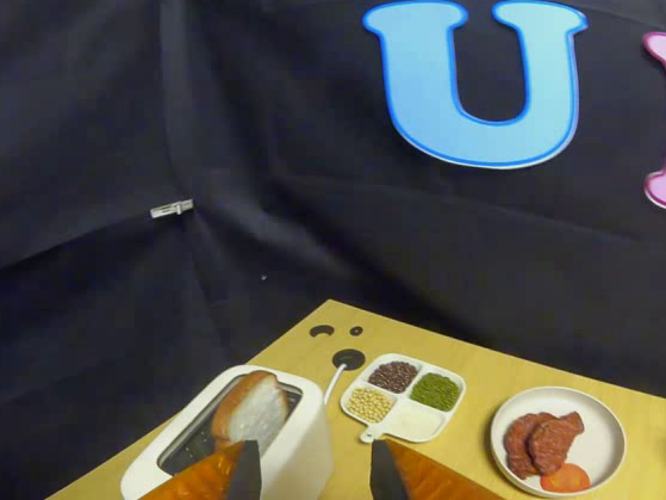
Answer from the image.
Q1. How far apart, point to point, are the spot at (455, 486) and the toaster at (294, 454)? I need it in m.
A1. 0.248 m

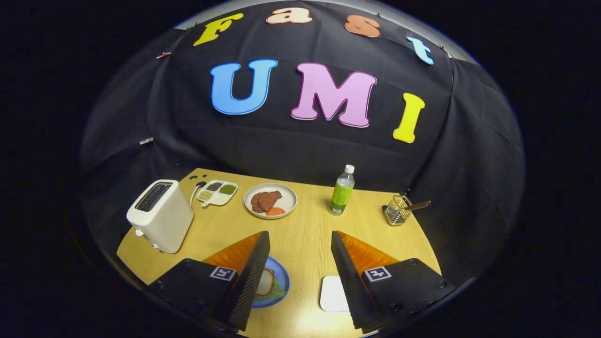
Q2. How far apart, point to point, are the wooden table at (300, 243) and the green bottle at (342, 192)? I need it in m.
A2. 0.234 m

